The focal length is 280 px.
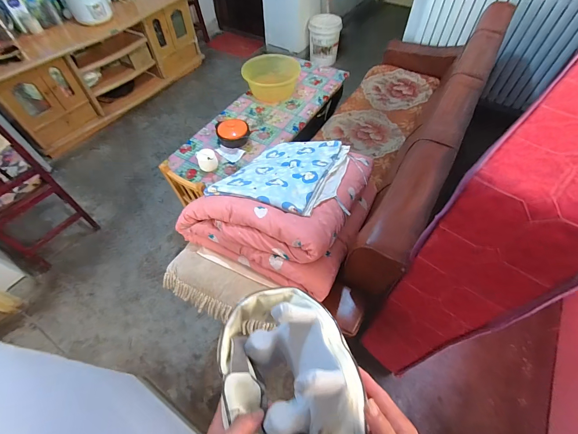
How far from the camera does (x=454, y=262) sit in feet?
1.967

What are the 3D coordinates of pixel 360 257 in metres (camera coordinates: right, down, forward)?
(0.193, 0.109, 0.763)

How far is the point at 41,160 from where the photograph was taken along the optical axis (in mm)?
2090

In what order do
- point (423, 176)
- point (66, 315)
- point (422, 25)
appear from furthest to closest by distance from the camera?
point (422, 25) > point (66, 315) > point (423, 176)

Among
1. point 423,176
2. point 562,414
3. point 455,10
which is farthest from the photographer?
point 455,10

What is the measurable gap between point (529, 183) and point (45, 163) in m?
2.795

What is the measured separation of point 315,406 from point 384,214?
540 millimetres

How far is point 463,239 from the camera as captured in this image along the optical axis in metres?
0.544

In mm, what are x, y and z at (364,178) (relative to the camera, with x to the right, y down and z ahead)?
(292, -149, 1104)

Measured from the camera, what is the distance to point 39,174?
56.12 inches

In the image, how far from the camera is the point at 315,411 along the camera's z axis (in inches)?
14.57

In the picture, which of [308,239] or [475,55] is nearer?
[308,239]

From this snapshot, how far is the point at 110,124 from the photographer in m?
2.440

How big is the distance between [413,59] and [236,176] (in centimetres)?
190.5

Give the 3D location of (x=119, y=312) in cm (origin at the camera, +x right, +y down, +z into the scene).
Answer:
(-91.2, 51.2, 153.2)

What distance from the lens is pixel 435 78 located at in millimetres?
2110

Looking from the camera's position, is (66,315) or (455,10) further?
(455,10)

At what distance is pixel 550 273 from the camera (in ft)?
1.511

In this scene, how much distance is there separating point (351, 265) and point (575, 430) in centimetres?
111.8

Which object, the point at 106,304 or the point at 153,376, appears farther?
the point at 106,304

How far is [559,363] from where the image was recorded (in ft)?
3.956

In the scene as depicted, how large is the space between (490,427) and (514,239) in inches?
50.86
